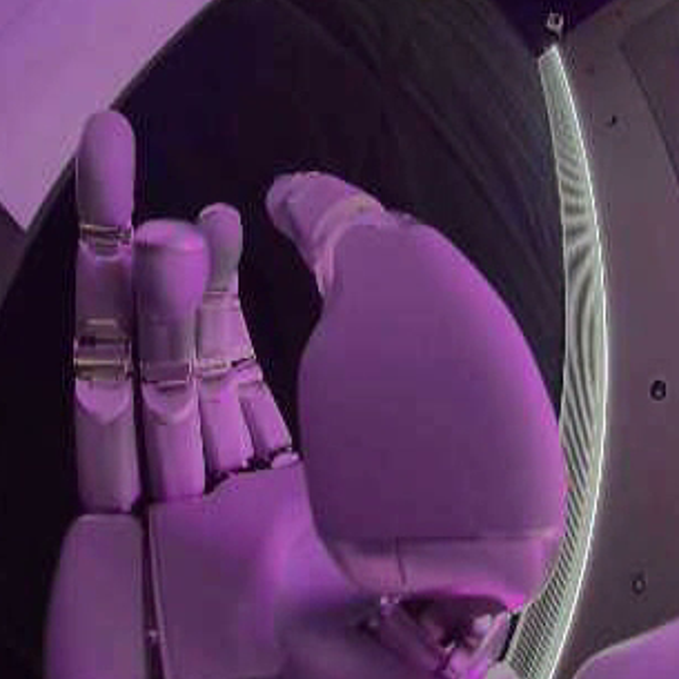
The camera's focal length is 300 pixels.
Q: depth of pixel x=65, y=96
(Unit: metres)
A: 0.099 m
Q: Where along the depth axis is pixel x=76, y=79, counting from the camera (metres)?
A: 0.099 m
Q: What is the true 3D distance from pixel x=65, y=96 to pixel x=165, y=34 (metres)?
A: 0.111 m
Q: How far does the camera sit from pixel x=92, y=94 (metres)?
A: 0.122 m
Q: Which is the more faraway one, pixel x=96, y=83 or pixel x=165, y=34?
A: Pixel x=165, y=34
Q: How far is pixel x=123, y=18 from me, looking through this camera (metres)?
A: 0.107 m
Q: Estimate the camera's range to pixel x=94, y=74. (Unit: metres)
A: 0.113 m
